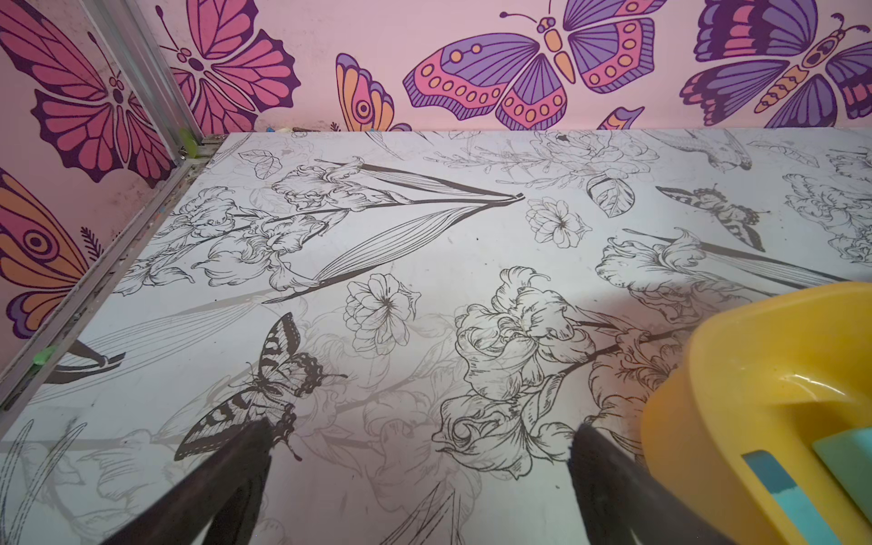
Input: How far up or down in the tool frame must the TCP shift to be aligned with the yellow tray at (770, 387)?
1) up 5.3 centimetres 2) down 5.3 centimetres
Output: 2
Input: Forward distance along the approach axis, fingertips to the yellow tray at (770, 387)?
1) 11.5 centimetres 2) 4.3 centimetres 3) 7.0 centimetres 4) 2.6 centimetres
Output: 3
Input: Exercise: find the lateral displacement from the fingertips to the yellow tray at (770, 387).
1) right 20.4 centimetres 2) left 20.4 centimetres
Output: 1
